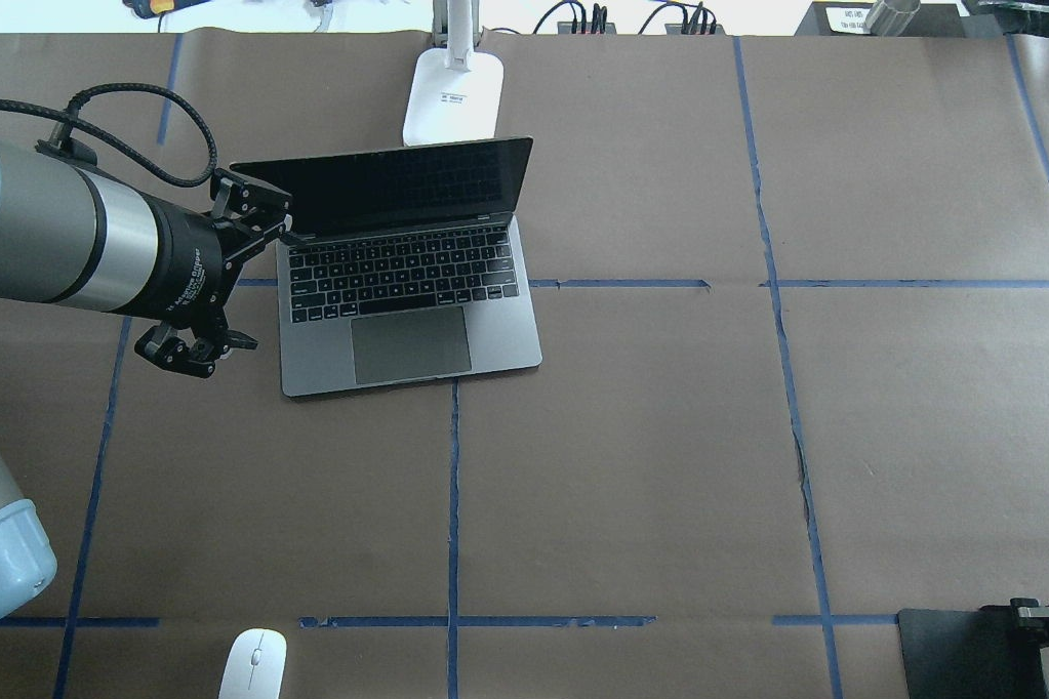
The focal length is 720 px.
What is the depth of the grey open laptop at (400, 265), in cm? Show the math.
Actual size ≈ 31.2 cm
Opposite edges: (275, 278), (524, 252)
Size in pixels = √((524 - 275)² + (278 - 252)²) = 250 px
Depth = focal length × actual size / size in pixels = 720 × 31.2 / 250 = 89.9 cm
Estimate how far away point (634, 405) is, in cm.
84.5
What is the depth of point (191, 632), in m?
0.75
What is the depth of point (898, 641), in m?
0.76
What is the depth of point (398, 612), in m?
0.76
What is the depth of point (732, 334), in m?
0.88
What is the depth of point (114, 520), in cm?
79.2
